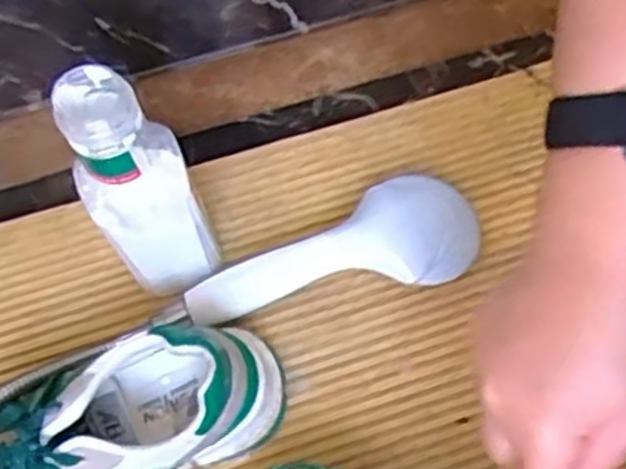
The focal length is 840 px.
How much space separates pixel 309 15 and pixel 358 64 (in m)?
0.054

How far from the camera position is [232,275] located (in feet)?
1.858

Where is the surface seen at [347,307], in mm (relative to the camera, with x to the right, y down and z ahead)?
(24, 51, 583)

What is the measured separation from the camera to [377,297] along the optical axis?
0.585m

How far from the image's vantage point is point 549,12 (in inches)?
27.34

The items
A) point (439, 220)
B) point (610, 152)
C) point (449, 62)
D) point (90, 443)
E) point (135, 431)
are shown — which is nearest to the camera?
point (610, 152)

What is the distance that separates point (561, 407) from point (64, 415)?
0.889 ft

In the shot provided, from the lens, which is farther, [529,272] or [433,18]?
[433,18]

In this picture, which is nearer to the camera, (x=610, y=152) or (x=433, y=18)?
(x=610, y=152)

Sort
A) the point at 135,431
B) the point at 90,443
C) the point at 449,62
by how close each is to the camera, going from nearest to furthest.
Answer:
the point at 90,443 < the point at 135,431 < the point at 449,62

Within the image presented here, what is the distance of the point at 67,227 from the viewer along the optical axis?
616 mm

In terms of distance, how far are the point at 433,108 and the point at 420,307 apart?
16.2cm

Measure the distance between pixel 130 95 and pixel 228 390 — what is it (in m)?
0.169

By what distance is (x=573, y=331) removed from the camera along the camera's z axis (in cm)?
35.2

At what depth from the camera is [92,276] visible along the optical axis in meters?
0.601

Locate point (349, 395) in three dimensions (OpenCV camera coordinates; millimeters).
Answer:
(24, 107, 555)

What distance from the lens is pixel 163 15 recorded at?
24.80 inches

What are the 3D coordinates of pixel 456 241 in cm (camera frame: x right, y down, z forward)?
(9.9, 0.5, 57.6)

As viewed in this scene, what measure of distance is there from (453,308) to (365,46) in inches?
9.46

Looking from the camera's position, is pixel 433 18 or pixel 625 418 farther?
pixel 433 18

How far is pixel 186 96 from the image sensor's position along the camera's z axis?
0.683 m

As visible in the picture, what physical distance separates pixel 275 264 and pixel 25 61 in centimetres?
23.8

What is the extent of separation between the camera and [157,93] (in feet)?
2.224
